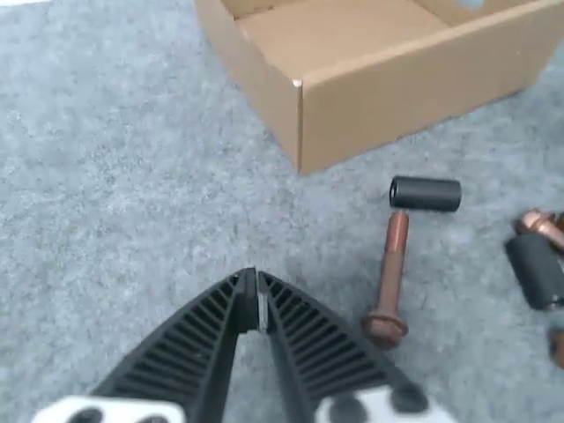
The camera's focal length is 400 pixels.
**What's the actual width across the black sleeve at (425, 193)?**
approx. 1.8 centimeters

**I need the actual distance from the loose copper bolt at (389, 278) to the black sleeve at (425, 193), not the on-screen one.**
approx. 5.3 centimeters

